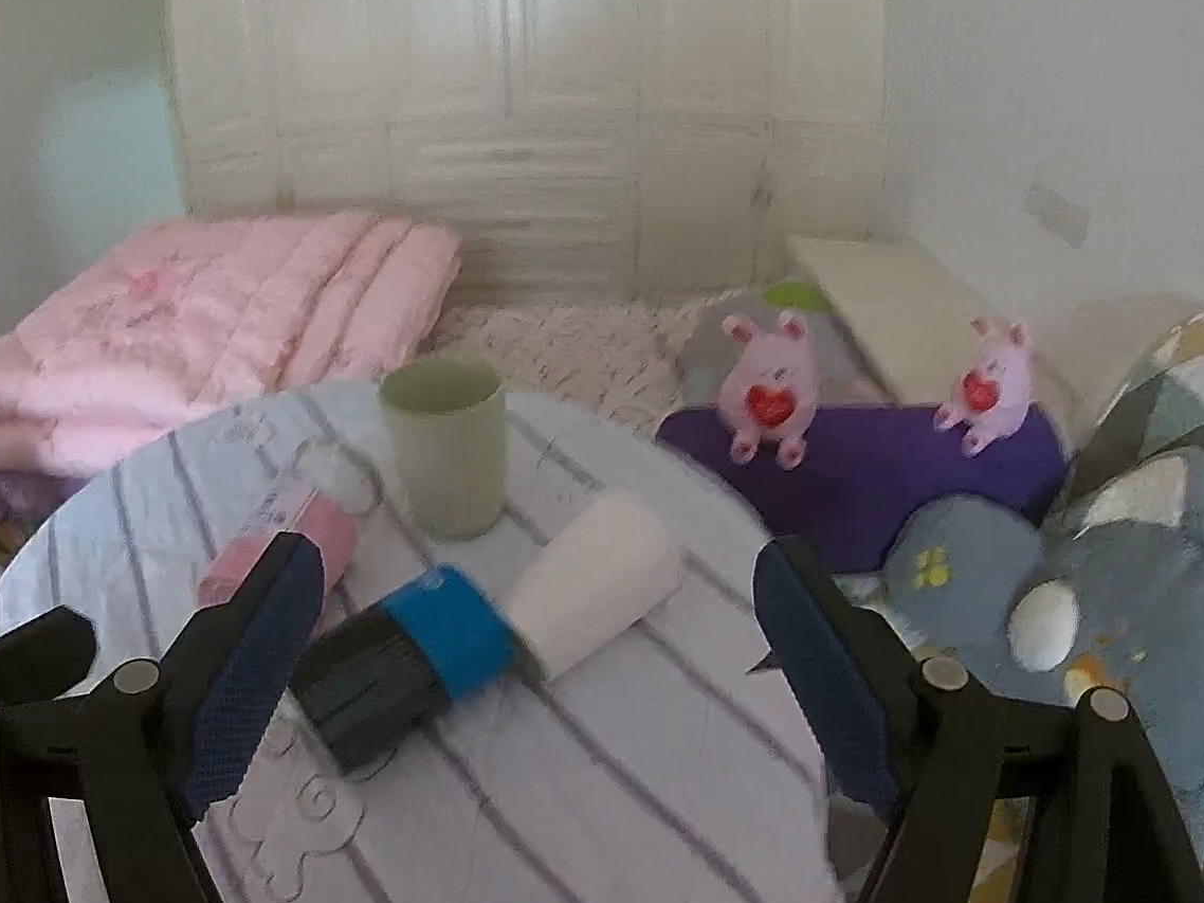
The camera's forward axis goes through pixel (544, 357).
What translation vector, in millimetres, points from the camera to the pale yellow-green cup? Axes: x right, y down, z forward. (-47, 55, 380)
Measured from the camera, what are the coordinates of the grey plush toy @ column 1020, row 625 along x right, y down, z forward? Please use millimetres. (506, 261, 503)
